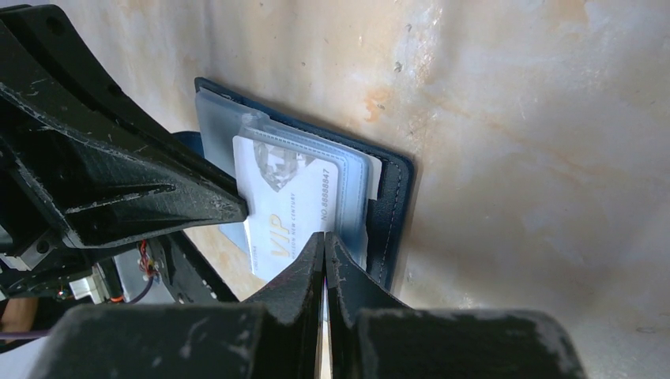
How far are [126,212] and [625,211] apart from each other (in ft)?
0.634

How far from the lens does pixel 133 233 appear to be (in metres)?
0.168

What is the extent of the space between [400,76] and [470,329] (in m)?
0.095

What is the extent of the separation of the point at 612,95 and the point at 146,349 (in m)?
0.097

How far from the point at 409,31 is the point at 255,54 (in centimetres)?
8.8

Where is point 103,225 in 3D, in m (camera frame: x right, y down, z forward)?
(-0.115, 0.017, 0.168)

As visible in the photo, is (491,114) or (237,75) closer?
(491,114)

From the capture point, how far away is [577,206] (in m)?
0.086

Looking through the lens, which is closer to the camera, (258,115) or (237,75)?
(258,115)

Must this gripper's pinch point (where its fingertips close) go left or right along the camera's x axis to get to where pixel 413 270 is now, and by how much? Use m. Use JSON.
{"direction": "right", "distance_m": 0.035}

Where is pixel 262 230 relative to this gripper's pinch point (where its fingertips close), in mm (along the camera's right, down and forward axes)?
(-33, -1, 24)

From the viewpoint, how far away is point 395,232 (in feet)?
0.425

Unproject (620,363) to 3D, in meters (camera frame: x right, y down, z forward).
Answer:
(0.076, 0.046, 0.090)

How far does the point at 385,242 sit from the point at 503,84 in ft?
0.229

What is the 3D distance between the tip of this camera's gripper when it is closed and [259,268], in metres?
0.059

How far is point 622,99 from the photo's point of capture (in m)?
0.074

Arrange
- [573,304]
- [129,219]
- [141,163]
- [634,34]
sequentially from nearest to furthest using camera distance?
1. [634,34]
2. [573,304]
3. [141,163]
4. [129,219]

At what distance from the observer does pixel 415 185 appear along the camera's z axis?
0.120 meters

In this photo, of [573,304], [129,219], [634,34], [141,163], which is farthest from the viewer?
[129,219]

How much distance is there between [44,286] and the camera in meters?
0.367

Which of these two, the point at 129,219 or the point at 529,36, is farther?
the point at 129,219

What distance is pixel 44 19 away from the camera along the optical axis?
13.9 cm

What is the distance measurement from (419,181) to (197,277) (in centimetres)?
30.6

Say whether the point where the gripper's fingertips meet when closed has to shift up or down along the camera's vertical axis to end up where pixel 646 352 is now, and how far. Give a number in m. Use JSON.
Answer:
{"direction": "down", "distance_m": 0.020}

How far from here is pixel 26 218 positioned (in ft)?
0.498

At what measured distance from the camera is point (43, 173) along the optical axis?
0.470ft

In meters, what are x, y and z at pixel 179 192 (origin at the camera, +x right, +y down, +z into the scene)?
(-0.074, 0.000, 0.162)
